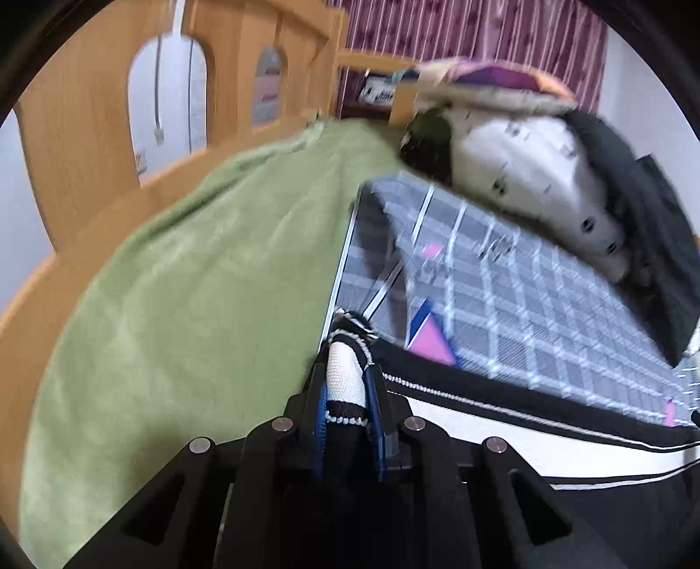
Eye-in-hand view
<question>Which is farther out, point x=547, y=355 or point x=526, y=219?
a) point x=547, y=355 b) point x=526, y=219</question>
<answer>b</answer>
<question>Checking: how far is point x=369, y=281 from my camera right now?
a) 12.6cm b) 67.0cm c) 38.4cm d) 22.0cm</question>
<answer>d</answer>
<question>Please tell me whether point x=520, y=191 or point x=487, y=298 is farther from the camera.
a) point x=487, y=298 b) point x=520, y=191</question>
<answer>b</answer>
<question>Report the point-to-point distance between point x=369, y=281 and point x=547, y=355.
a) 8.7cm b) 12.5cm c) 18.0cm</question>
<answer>c</answer>
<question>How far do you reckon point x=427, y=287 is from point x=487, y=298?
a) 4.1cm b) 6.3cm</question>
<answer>b</answer>
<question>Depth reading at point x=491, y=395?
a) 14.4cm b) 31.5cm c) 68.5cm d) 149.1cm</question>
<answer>a</answer>
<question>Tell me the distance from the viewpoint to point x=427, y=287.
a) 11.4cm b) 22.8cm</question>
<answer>b</answer>
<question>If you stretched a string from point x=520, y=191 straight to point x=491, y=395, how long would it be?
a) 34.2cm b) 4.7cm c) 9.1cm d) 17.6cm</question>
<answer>a</answer>
